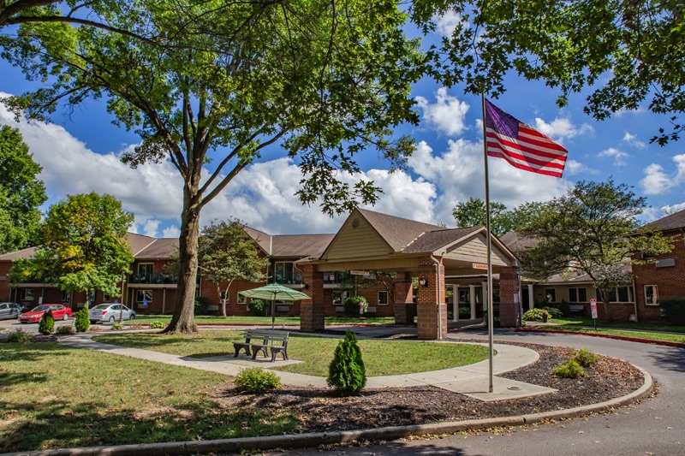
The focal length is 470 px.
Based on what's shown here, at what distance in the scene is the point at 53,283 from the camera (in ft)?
121

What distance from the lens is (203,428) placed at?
6363 millimetres

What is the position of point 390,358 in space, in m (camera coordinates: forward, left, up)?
(13.40, -1.37, -3.76)

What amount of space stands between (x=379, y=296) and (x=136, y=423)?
37801 mm

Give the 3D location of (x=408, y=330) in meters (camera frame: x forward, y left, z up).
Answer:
(24.16, -3.39, -5.32)

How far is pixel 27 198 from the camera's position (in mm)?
44875

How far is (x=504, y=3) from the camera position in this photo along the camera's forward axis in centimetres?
783

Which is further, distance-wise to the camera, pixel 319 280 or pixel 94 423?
pixel 319 280

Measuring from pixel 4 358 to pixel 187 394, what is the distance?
7.47 metres

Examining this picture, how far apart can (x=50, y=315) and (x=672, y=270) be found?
34344 mm

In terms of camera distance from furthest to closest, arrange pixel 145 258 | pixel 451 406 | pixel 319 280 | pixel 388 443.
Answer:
1. pixel 145 258
2. pixel 319 280
3. pixel 451 406
4. pixel 388 443

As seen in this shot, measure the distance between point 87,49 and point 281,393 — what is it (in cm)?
1260

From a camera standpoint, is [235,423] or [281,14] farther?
[281,14]

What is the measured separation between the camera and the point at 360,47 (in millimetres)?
8539

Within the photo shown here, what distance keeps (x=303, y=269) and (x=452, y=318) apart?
15.7 meters

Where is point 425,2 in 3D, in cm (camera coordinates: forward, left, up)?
(735, -130, 356)

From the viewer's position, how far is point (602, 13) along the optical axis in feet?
24.5

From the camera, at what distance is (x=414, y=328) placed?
25516 mm

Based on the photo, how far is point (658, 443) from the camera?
20.2 ft

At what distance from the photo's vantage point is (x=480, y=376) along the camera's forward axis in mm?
10523

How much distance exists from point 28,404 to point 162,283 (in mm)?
43013

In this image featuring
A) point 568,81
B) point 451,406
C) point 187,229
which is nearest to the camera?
point 451,406
